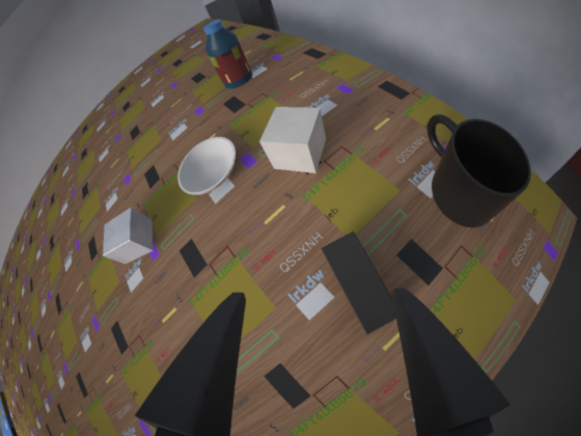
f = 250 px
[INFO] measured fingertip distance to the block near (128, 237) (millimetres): 275
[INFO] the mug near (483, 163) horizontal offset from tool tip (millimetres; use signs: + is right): +199
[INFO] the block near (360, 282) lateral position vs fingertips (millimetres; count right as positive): +36
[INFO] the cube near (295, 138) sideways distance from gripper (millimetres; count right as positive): -20
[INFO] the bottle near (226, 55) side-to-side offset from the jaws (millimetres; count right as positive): -141
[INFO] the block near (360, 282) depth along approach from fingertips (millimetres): 70
